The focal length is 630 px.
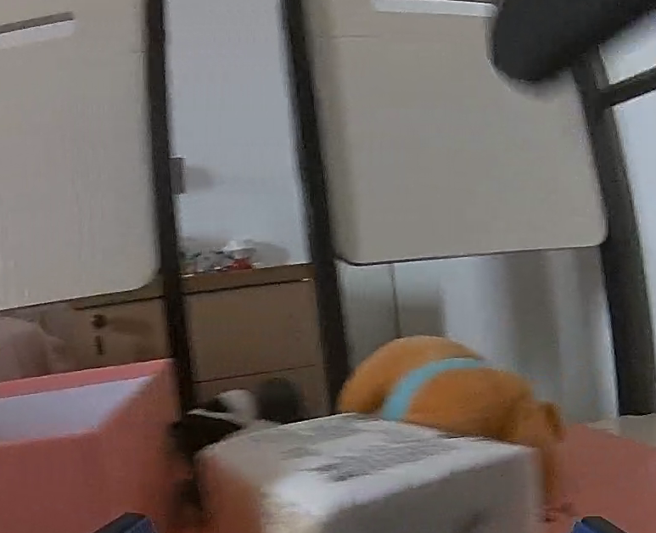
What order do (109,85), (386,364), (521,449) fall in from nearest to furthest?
(521,449), (386,364), (109,85)

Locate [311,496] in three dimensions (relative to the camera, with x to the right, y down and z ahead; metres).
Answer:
(-0.005, 0.069, 0.186)

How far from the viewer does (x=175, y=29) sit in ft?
4.778

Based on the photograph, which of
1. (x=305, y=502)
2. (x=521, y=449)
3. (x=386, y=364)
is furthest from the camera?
(x=386, y=364)

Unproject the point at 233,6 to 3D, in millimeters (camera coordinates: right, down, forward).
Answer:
(-236, -654, 1489)

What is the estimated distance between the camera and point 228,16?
4.871ft

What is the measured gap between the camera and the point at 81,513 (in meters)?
0.186

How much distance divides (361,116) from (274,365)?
1.805 ft

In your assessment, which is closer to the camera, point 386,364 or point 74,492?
point 74,492

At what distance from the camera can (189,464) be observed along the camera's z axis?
1.200ft

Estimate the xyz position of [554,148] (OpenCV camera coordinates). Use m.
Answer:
(0.235, -0.130, 0.638)

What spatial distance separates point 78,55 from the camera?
57.4 centimetres

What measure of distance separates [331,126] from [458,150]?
12.7 centimetres

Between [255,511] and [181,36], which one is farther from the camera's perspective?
[181,36]

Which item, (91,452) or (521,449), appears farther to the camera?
(521,449)

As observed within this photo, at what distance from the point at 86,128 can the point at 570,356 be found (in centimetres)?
64.9

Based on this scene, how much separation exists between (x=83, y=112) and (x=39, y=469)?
0.458 metres

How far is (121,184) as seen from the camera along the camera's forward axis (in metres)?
0.562

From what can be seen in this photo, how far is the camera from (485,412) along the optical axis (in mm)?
304

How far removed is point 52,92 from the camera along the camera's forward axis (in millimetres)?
564

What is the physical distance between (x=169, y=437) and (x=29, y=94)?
0.387 metres

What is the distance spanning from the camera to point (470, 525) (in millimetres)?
195

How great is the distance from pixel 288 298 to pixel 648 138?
24.88 inches
